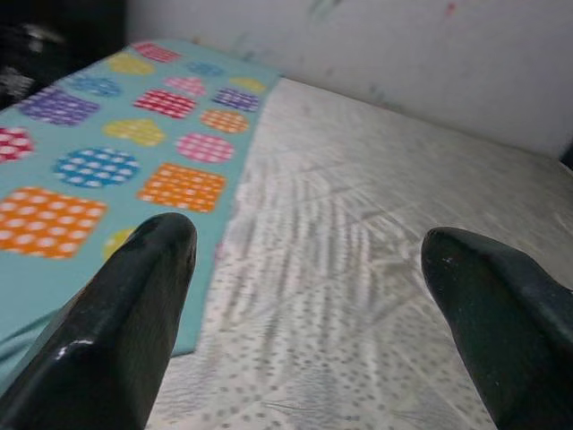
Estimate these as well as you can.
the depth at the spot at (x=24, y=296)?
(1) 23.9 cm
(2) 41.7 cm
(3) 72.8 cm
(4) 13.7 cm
2
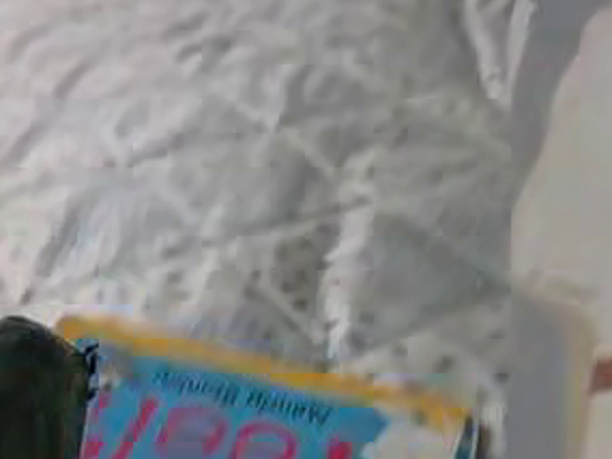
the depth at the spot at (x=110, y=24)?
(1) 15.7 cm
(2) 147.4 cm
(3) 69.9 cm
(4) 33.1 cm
3
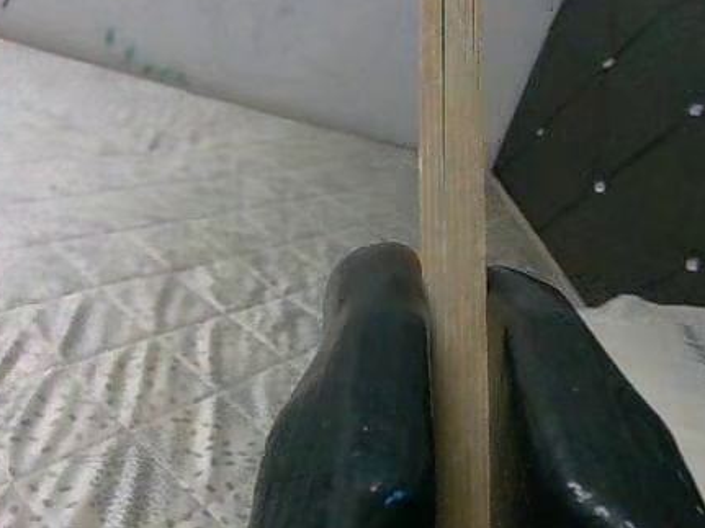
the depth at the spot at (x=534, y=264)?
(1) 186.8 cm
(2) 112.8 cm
2
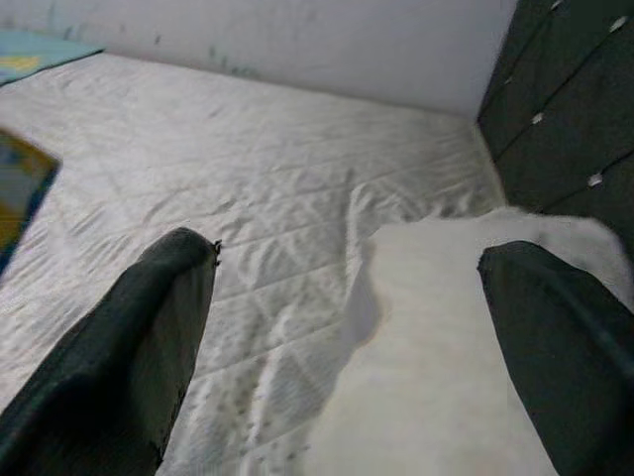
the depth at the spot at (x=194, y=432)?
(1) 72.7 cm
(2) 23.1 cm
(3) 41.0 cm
3
